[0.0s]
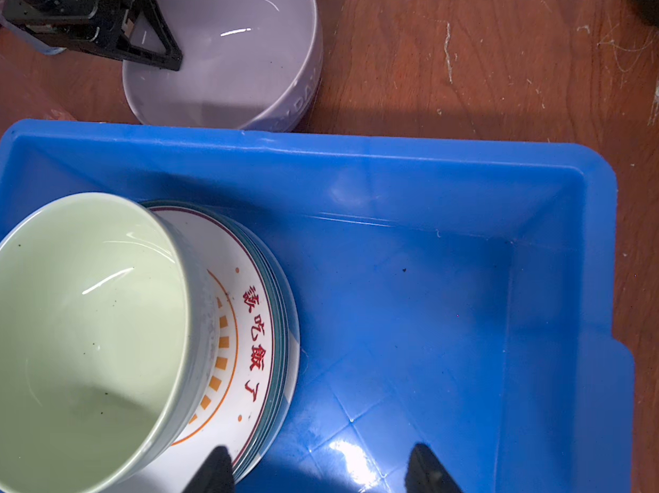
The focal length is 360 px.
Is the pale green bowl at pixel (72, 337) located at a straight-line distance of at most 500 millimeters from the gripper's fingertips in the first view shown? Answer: yep
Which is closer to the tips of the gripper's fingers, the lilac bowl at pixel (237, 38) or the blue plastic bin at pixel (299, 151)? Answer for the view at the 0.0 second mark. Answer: the blue plastic bin
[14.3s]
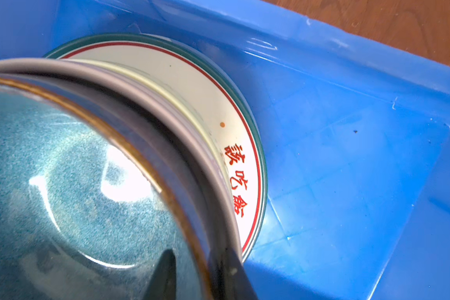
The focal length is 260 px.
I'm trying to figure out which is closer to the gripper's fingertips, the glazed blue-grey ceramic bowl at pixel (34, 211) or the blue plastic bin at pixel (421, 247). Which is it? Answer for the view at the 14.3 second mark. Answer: the glazed blue-grey ceramic bowl
